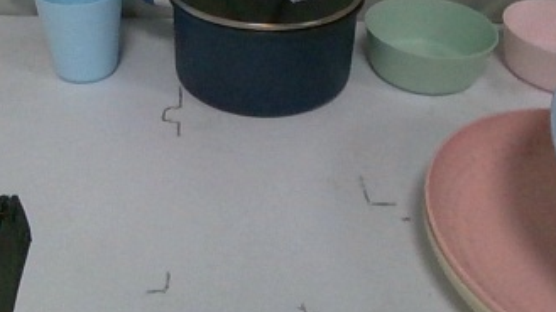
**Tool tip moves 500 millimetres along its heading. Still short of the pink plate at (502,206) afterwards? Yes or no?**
no

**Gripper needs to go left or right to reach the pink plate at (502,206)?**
right

